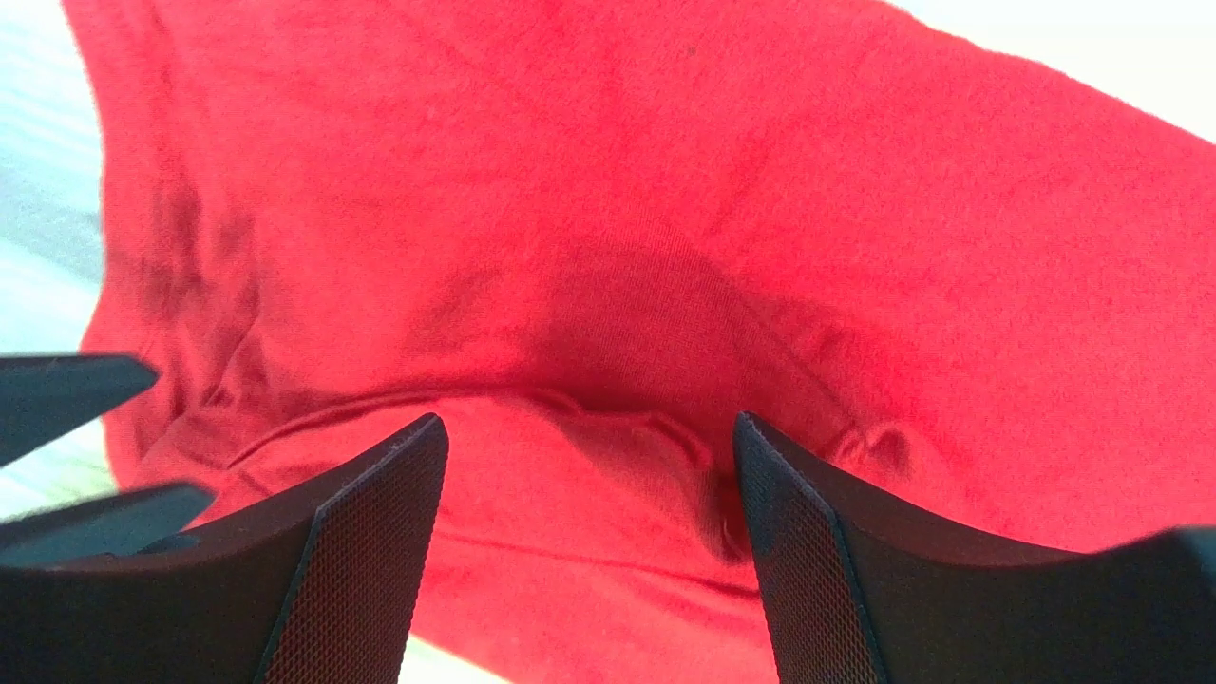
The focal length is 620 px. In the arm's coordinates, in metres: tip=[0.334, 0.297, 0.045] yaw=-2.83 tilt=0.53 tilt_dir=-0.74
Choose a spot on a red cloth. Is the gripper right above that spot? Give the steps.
Red cloth: pixel (584, 224)
Going straight down, the gripper lands at: (611, 393)
Gap right in the image ≈ -0.005 m
Gap up in the image ≈ 0.046 m
Image right, in the arm's axes = (cos(yaw), sin(yaw)) = (cos(-2.83), sin(-2.83)) = (-0.952, -0.307)
Image up, in the arm's axes = (-sin(yaw), cos(yaw)) = (0.307, -0.952)
Move = gap right × image right + gap up × image up = -0.005 × (-0.952, -0.307) + 0.046 × (0.307, -0.952) = (0.019, -0.042) m
New position = tip + move = (0.334, 0.297) + (0.019, -0.042) = (0.353, 0.255) m
Length of the move = √(0.019² + (-0.042)²) = 0.046 m
Lined up (within 0.02 m)? 0.046 ≥ 0.02, so no
